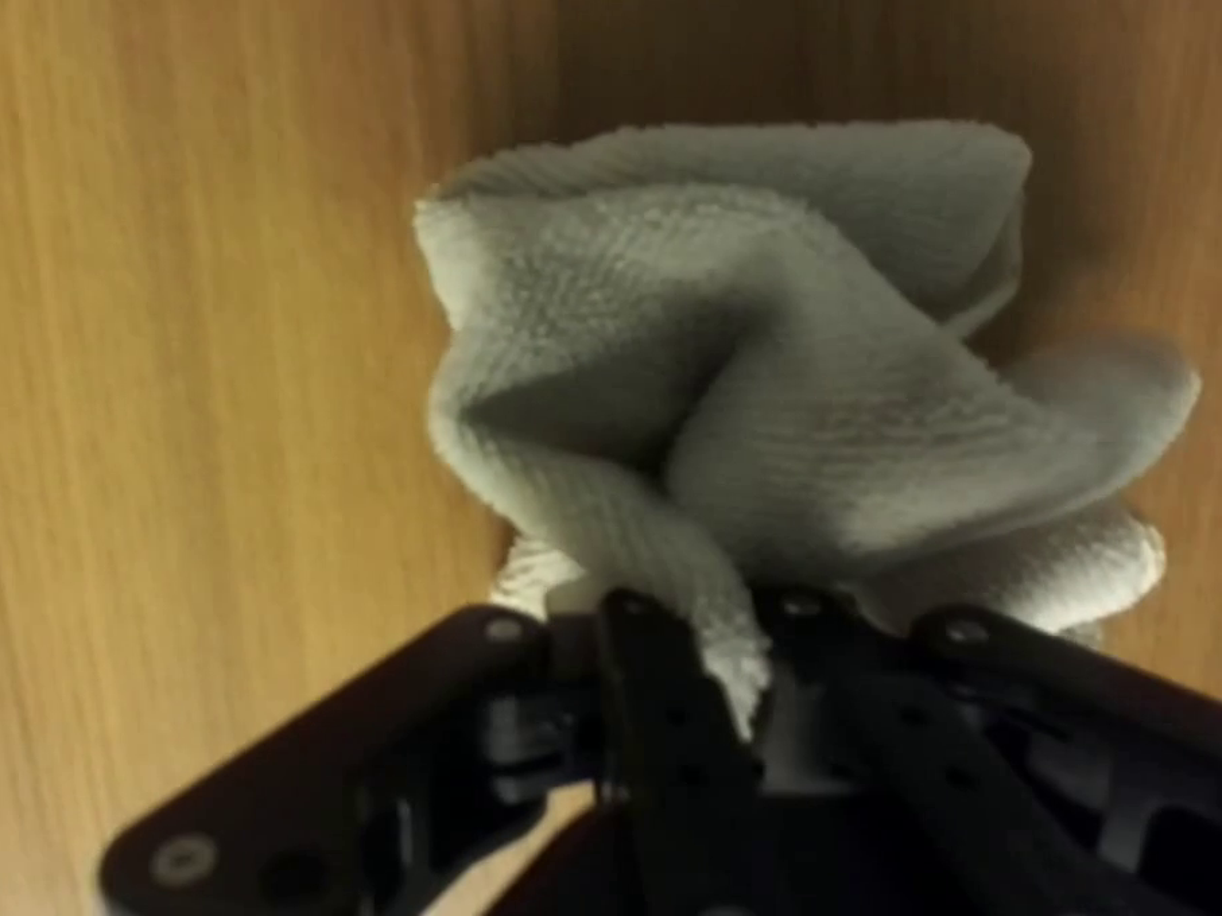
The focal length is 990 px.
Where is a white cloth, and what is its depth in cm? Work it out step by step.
Location: (822, 391)
Edges: (438, 452), (1199, 393)
Apparent span = sqrt((1199 - 438)^2 + (452 - 393)^2) = 763 px
Actual span ≈ 10.9 cm
Depth = focal length * actual span / apparent span = 990 * 10.9 / 763 = 14.1 cm
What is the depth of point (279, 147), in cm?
16.0
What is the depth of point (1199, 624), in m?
0.185
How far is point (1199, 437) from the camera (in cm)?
17.5
